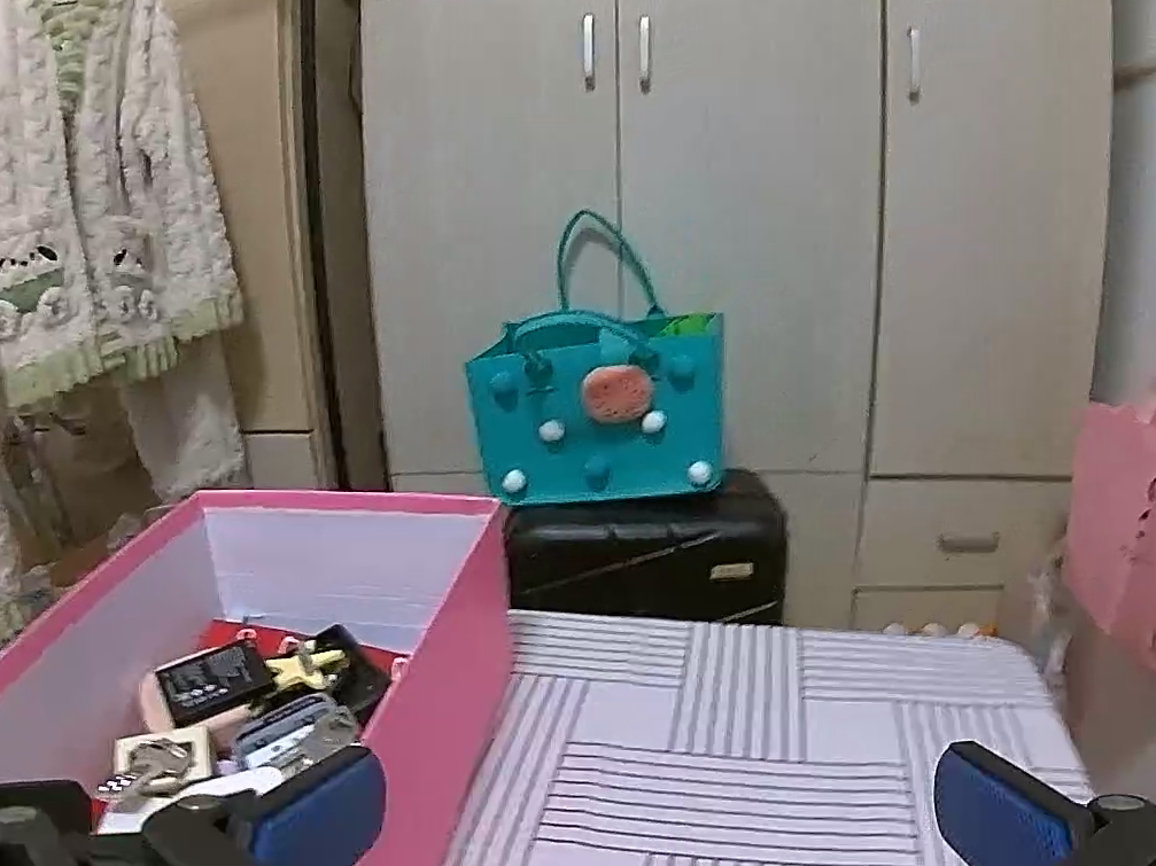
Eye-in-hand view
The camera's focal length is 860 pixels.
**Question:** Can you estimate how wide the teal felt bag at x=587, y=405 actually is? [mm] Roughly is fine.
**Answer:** 306 millimeters.

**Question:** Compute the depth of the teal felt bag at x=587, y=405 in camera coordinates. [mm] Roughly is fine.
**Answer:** 985 millimeters.

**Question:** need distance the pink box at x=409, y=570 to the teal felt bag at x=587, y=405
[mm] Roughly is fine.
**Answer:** 526 millimeters.

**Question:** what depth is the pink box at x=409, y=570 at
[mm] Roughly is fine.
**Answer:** 498 millimeters.

